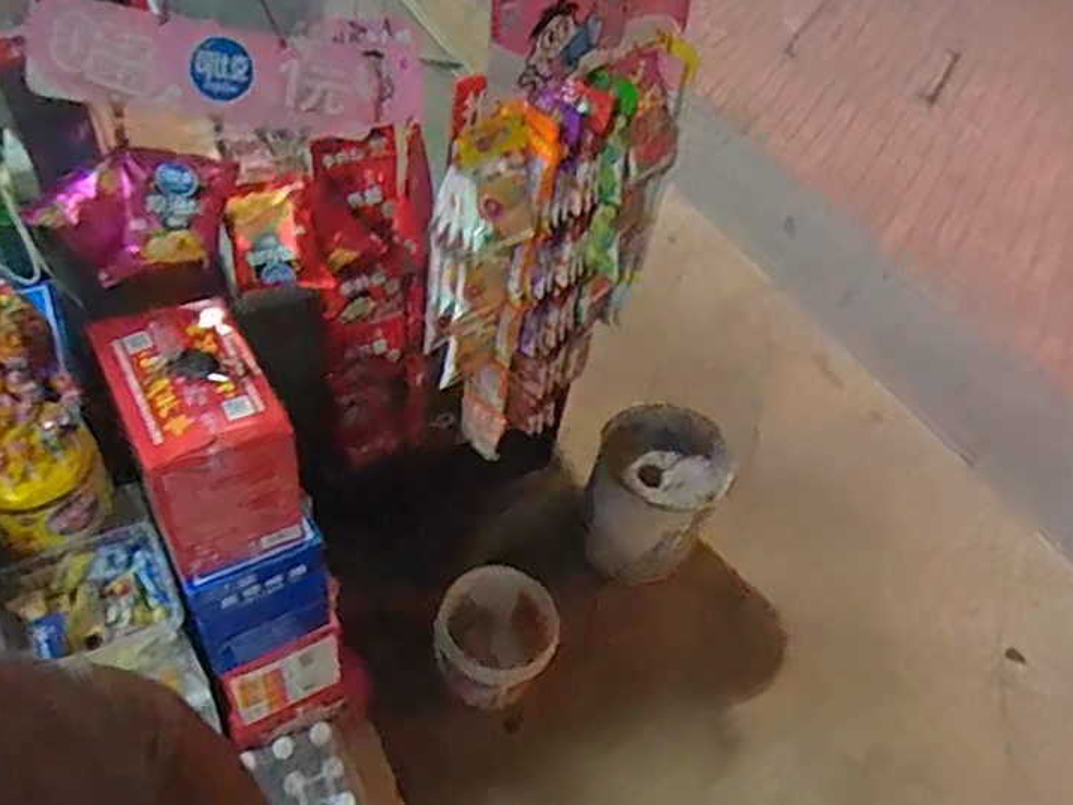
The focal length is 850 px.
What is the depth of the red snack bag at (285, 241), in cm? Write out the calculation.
Endpoints: (279, 176), (279, 287)
Actual size ≈ 12.2 cm
Size in pixels = 287 - 176 = 111 px
Depth = focal length × actual size / size in pixels = 850 × 12.2 / 111 = 93.4 cm
